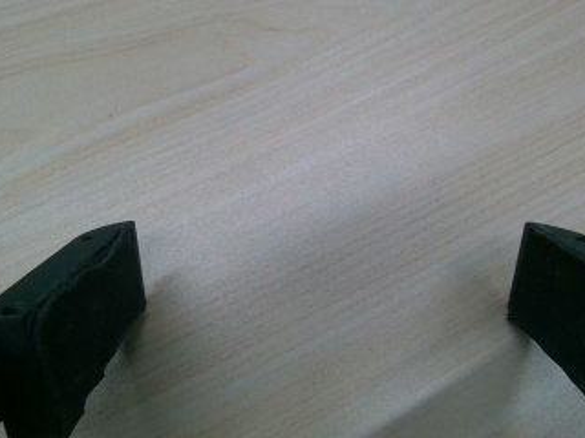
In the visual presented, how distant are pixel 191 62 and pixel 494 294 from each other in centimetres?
12.1

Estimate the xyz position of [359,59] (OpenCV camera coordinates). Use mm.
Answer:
(23, -56, 139)

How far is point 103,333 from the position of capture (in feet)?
0.242

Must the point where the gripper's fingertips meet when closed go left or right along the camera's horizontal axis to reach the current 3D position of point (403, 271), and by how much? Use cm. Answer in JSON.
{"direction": "right", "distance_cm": 2.1}

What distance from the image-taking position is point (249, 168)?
0.394 ft

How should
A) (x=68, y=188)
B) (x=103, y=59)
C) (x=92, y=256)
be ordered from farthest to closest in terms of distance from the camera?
(x=103, y=59), (x=68, y=188), (x=92, y=256)

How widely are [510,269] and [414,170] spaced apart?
0.038 m

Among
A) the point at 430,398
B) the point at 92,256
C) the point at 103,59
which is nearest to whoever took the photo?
the point at 92,256

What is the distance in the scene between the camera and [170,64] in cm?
13.8

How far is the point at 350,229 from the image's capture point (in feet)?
0.367

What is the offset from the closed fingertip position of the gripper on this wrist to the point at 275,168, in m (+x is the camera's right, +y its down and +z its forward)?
(-0.014, -0.023, 0.007)

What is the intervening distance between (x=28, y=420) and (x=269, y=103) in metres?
0.104

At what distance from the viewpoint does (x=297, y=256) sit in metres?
0.109

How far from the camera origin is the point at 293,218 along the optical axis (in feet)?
0.372

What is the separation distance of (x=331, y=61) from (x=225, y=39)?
0.129 ft

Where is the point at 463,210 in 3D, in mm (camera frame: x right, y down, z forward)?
(49, -2, 114)

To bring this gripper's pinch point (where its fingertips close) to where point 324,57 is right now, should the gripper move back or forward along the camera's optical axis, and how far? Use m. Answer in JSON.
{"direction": "forward", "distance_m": 0.026}

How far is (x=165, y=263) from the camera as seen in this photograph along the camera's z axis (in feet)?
0.354

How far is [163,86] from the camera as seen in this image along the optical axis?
0.133m

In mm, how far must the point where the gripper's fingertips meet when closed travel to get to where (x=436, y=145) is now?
48

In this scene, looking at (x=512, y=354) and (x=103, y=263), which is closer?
(x=103, y=263)

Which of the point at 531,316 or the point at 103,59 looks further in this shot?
the point at 103,59

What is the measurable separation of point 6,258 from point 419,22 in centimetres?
15.7

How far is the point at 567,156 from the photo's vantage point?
122 millimetres

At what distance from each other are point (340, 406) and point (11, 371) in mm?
67

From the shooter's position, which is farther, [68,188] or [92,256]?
[68,188]

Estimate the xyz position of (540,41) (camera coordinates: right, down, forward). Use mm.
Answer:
(90, -65, 143)
